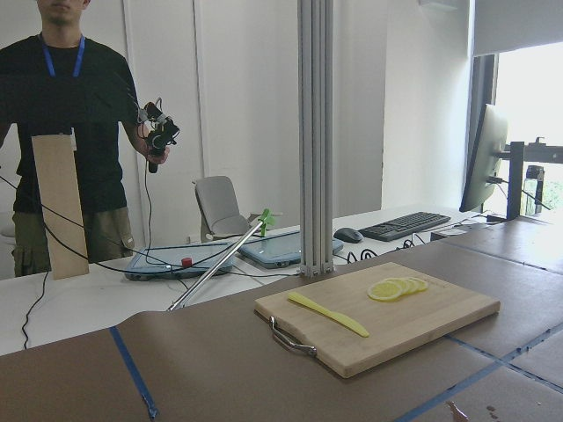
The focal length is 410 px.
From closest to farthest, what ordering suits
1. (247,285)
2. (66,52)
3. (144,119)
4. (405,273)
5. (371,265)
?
(405,273) → (371,265) → (247,285) → (144,119) → (66,52)

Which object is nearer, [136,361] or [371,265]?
[136,361]

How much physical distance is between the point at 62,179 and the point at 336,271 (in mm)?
780

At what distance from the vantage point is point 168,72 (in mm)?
2446

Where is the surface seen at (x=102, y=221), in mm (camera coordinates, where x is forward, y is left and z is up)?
(1511, 662, -32)

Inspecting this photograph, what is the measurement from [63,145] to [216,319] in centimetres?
73.3

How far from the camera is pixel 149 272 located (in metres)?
1.09

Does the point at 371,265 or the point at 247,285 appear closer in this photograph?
the point at 371,265

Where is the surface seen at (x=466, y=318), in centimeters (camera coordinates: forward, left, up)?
(61.6, -27.9, -15.9)

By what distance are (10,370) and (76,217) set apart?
0.66m

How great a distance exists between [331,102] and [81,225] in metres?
0.79

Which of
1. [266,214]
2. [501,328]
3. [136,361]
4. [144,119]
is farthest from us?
[266,214]

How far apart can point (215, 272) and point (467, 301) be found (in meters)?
0.66

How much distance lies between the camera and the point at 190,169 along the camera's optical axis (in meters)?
2.62

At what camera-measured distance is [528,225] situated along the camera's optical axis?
3.821ft

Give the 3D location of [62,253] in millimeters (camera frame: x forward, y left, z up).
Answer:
(1123, 602, -111)

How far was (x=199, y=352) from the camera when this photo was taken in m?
0.56

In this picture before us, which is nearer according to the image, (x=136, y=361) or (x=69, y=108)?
(x=136, y=361)

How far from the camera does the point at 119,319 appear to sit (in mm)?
894

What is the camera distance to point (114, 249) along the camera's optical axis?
5.067 feet

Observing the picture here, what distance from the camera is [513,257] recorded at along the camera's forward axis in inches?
35.95

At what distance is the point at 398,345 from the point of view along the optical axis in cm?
54.1

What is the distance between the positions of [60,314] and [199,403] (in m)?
0.62
